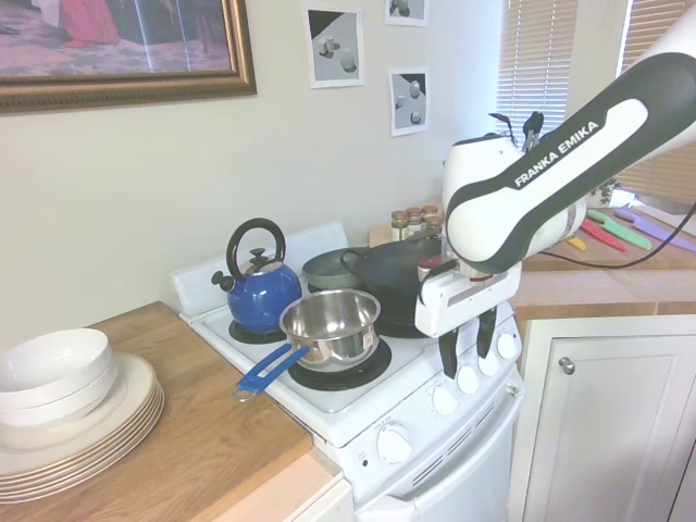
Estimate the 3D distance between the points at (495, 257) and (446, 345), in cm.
23.2
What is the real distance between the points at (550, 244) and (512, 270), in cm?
17.8
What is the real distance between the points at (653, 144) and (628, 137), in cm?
1.8
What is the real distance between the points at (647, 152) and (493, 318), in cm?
37.1
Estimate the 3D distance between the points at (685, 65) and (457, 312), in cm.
36.9
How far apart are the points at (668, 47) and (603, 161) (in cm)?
9.0
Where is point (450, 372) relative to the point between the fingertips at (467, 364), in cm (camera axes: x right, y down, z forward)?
-3.3, 0.4, -2.9
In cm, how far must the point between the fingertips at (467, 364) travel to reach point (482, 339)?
4.7
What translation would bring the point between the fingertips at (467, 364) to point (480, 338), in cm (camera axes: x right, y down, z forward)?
2.4, -4.0, 0.9
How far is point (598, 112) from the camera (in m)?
0.345
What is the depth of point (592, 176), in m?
0.358
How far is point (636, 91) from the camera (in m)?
0.325
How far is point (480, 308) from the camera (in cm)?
62.6
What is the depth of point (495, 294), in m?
0.640
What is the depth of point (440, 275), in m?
0.576
